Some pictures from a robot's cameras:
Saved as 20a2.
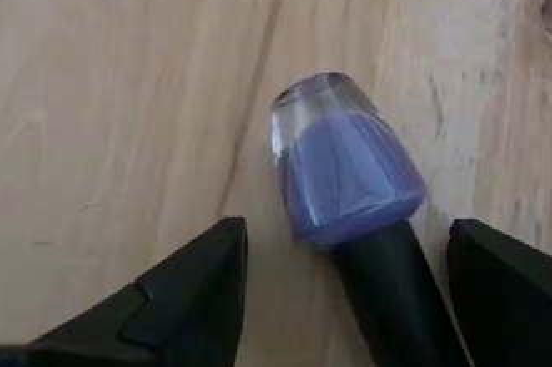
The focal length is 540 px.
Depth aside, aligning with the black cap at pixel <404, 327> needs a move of 1 cm right and 1 cm down.
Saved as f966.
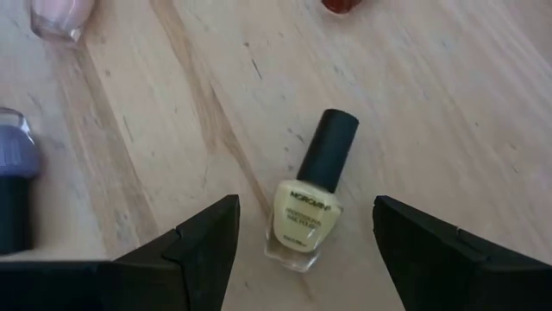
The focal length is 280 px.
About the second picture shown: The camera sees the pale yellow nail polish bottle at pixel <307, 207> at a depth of 10 cm.
